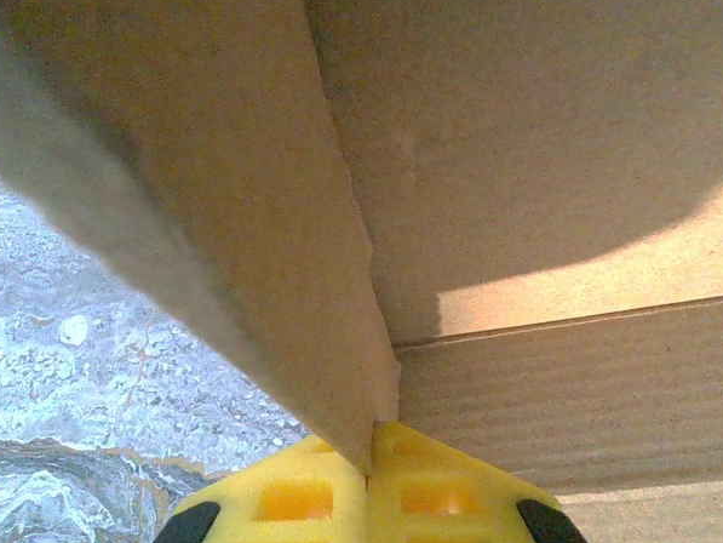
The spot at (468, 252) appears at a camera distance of 0.103 metres.
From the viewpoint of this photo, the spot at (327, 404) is 0.066 metres away.
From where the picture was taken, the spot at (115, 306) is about 0.156 metres away.
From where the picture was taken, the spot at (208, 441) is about 0.139 metres away.
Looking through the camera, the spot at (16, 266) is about 0.166 metres away.
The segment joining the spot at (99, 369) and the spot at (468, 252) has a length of 0.123 metres.
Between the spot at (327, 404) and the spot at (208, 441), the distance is 0.090 metres.
